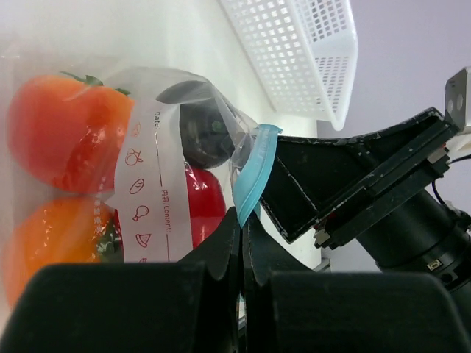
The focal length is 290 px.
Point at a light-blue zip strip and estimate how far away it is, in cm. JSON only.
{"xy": [252, 179], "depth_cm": 12.9}
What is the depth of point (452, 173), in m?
0.528
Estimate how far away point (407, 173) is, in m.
0.159
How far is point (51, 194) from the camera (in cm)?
20.1
